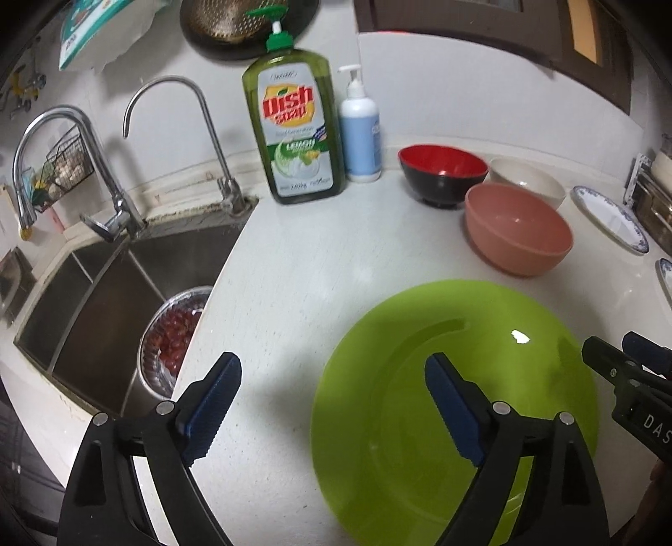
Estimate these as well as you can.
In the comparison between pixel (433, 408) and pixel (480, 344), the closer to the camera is pixel (433, 408).
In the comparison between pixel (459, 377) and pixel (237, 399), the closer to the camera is pixel (459, 377).
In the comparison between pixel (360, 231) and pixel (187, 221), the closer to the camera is pixel (360, 231).
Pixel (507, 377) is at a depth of 151 mm.
